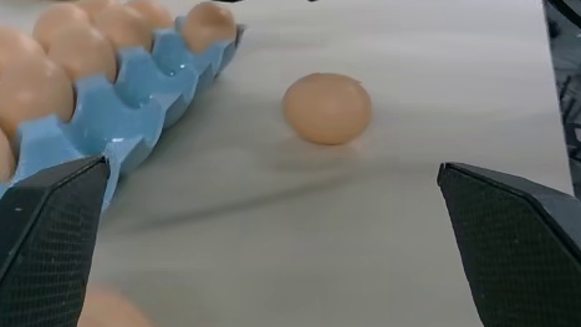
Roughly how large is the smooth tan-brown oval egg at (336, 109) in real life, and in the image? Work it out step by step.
Physical size: about 4.8 cm
Opposite edges: (284, 109), (371, 109)
Size in the image = 371 - 284 = 87 px
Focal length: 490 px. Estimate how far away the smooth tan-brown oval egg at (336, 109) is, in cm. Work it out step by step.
Distance from the camera = focal length * physical size / size in the image = 490 * 4.8 / 87 = 27.0 cm
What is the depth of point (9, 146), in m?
0.220
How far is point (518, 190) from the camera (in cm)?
7.7
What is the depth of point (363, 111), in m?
0.266
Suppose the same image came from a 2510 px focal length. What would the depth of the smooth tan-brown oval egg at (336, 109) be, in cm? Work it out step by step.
Distance from the camera = focal length * physical size / size in the image = 2510 * 4.8 / 87 = 138.5 cm
